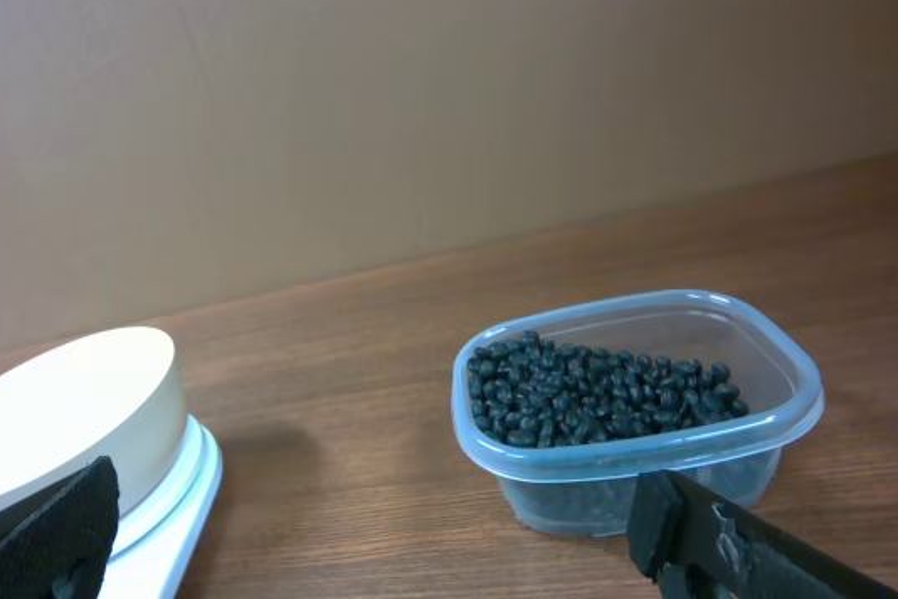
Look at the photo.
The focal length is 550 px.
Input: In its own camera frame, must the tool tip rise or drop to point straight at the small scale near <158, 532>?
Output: down
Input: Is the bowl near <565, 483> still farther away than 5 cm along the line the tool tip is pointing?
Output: yes
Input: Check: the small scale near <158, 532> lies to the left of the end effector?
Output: yes
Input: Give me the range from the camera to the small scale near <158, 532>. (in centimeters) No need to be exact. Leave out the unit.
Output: 32
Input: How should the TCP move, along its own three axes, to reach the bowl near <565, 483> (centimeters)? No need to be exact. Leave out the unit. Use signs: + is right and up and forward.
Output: (8, -10, 11)
